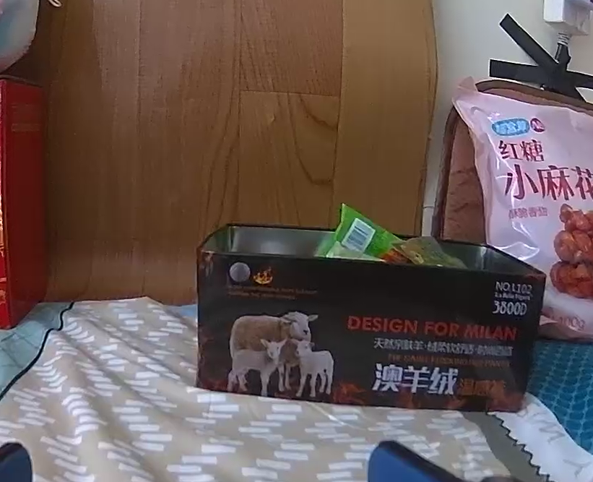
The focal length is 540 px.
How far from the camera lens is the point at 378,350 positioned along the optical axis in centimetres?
28.5

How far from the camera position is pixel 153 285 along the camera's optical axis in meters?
0.481

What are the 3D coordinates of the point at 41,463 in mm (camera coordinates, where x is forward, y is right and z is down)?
(199, -108, 94)

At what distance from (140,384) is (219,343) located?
5.4 cm

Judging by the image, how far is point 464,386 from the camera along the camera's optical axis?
0.950 feet

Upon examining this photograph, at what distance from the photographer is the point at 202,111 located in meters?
0.456

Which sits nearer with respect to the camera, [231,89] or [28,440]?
[28,440]

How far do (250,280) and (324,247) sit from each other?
10.6 centimetres

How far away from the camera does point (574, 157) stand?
1.421 ft

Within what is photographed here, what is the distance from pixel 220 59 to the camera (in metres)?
0.446

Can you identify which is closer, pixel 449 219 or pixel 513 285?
pixel 513 285

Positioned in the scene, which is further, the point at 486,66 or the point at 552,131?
the point at 486,66

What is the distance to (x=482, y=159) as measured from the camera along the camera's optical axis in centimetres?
46.3

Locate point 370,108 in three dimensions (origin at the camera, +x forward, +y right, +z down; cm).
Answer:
(47.0, 6.7, -11.8)

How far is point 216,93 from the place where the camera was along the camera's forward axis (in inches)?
17.82

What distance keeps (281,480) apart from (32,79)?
40.0 centimetres

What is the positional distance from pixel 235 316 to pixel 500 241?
0.833 feet

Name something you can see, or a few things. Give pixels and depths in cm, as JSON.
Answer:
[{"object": "patterned bedspread", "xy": [151, 403], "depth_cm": 26.5}, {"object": "open black tin", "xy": [368, 331], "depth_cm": 28.3}]
